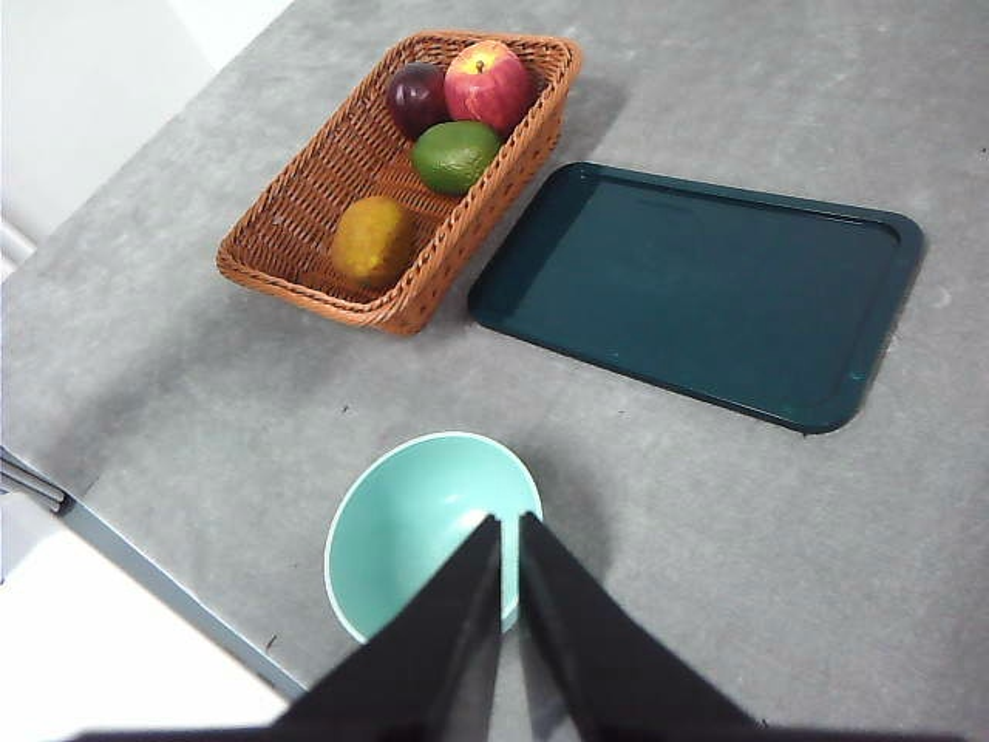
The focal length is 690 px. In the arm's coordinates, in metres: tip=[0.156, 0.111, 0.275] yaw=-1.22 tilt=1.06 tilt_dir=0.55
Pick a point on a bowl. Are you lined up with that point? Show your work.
Bowl: at (419, 534)
Where the gripper would land, going straight down: below the image
Gap right in the image ≈ -0.139 m
Gap up in the image ≈ 0.123 m
Image right, in the arm's axes = (cos(yaw), sin(yaw)) = (cos(-1.22), sin(-1.22)) = (0.344, -0.939)
Image up, in the arm's axes = (-sin(yaw), cos(yaw)) = (0.939, 0.344)
Move = gap right * image right + gap up * image up = -0.139 * (0.344, -0.939) + 0.123 * (0.939, 0.344) = (0.068, 0.173) m
Target = tip + move = (0.156, 0.111) + (0.068, 0.173) = (0.224, 0.284) m
Length of the move = sqrt(0.068^2 + 0.173^2) = 0.186 m
Lined up (within 0.02 m)? 0.186 >= 0.02, so no
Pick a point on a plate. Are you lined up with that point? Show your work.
Plate: at (696, 296)
Where the gripper would land, going straight down: below the image
Gap right in the image ≈ 0.044 m
Gap up in the image ≈ 0.264 m
Image right, in the arm's axes = (cos(yaw), sin(yaw)) = (cos(-1.22), sin(-1.22)) = (0.344, -0.939)
Image up, in the arm's axes = (-sin(yaw), cos(yaw)) = (0.939, 0.344)
Move = gap right * image right + gap up * image up = 0.044 * (0.344, -0.939) + 0.264 * (0.939, 0.344) = (0.263, 0.049) m
Target = tip + move = (0.156, 0.111) + (0.263, 0.049) = (0.419, 0.160) m
Length of the move = sqrt(0.263^2 + 0.049^2) = 0.268 m
Lined up (within 0.02 m)? 0.268 >= 0.02, so no
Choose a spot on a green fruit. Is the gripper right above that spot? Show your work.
Green fruit: at (456, 155)
Where the gripper would land, going straight down: below the image
Gap right in the image ≈ -0.105 m
Gap up in the image ≈ 0.398 m
Image right, in the arm's axes = (cos(yaw), sin(yaw)) = (cos(-1.22), sin(-1.22)) = (0.344, -0.939)
Image up, in the arm's axes = (-sin(yaw), cos(yaw)) = (0.939, 0.344)
Move = gap right * image right + gap up * image up = -0.105 * (0.344, -0.939) + 0.398 * (0.939, 0.344) = (0.338, 0.236) m
Target = tip + move = (0.156, 0.111) + (0.338, 0.236) = (0.494, 0.347) m
Length of the move = sqrt(0.338^2 + 0.236^2) = 0.412 m
Lined up (within 0.02 m)? 0.412 >= 0.02, so no
